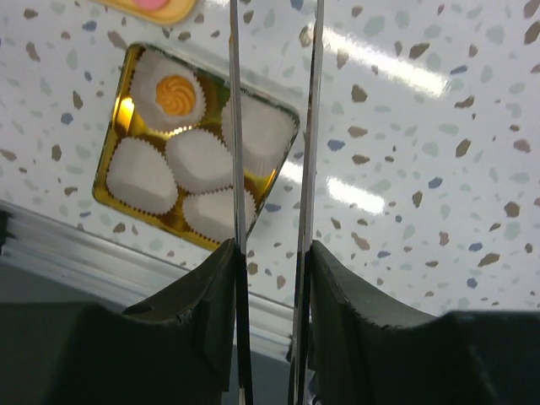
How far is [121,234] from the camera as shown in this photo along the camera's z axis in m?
0.424

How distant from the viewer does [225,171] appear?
1.174ft

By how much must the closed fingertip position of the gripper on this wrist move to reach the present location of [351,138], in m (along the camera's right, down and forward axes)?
(0.083, -0.093, 0.212)

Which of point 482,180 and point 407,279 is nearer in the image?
point 482,180

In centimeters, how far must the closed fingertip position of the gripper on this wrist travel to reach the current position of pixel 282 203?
24.6

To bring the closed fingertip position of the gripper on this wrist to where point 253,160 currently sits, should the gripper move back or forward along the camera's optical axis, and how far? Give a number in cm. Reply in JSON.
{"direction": "forward", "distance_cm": 20.4}

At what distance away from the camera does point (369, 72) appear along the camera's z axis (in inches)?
13.22

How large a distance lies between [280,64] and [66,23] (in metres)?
0.225

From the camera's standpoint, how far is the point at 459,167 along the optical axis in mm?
364

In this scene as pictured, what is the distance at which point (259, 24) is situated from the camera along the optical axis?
32.7 centimetres

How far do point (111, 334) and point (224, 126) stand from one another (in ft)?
1.035

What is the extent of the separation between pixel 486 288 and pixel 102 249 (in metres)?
0.498

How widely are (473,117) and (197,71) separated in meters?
0.288

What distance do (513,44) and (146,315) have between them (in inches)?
15.77

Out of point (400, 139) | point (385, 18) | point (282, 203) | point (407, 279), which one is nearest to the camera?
point (385, 18)

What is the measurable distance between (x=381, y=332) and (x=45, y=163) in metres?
0.461

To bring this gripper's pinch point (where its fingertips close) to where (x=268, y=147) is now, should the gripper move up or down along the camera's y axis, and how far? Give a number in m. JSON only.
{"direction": "up", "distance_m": 0.081}

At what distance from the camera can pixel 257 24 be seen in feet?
1.073

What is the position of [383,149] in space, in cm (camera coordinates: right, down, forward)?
(11.7, -6.3, 36.3)

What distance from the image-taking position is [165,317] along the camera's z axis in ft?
0.216

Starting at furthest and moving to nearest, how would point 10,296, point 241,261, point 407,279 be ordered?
point 10,296 > point 407,279 > point 241,261

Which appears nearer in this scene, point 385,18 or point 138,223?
point 385,18

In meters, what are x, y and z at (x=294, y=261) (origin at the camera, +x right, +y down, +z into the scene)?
(0.022, 0.069, 0.422)

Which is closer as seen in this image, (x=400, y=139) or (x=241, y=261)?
(x=241, y=261)

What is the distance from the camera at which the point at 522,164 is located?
1.175 ft

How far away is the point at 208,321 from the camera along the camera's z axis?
0.080 metres

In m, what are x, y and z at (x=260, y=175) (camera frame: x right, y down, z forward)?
(-0.017, -0.035, 0.353)
